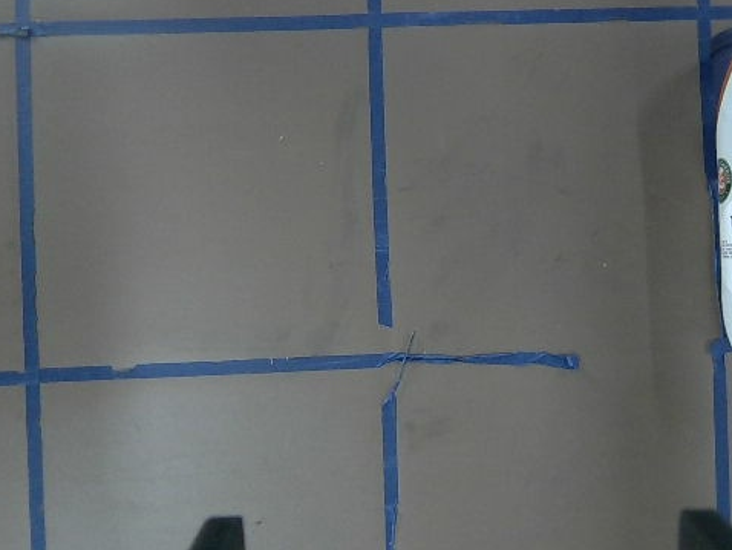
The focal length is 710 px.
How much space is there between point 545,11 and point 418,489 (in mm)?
350

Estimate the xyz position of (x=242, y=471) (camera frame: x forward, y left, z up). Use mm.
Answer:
(503, 86, -137)

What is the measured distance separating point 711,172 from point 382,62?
24.9 cm

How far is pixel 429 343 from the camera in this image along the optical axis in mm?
501

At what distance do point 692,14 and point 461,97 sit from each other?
17.8cm

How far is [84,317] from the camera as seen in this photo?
502 mm

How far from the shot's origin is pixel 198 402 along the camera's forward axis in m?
0.502

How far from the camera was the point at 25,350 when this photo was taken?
0.503 meters

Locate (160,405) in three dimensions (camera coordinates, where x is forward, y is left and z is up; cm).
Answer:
(50.3, 14.3, -9.1)

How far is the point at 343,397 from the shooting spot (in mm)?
502

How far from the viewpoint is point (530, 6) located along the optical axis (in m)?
0.499

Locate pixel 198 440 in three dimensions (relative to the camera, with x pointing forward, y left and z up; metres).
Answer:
(0.503, 0.116, -0.115)

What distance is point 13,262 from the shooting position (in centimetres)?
50.2

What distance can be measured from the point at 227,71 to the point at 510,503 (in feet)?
1.192

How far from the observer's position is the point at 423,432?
0.501 metres

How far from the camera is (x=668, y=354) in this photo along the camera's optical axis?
500mm

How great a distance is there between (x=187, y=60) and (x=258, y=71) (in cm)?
4.9

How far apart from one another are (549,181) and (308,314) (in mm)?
195
